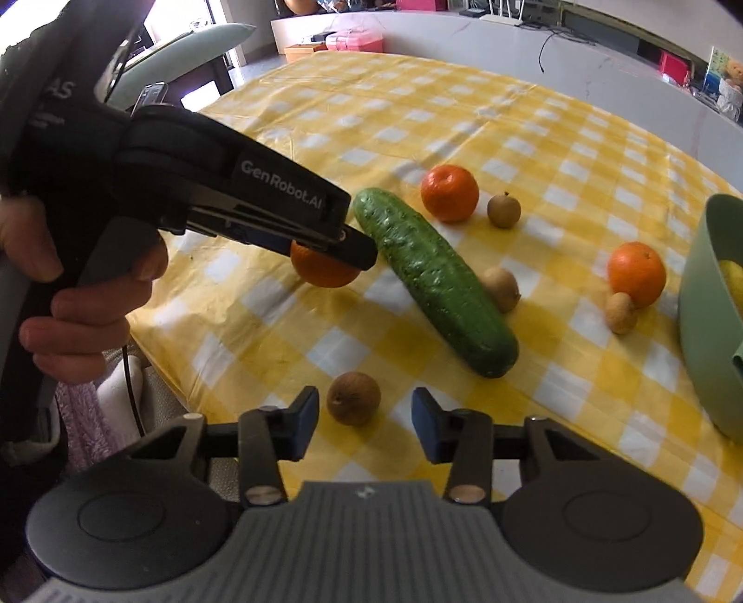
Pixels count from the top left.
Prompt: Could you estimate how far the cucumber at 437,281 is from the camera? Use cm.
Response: 18.2cm

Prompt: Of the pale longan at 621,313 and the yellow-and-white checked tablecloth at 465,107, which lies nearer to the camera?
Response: the pale longan

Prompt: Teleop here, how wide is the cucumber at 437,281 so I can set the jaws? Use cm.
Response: 3.6cm

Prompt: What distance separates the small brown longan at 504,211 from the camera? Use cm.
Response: 22.9cm

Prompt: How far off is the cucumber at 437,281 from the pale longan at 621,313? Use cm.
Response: 12.0cm

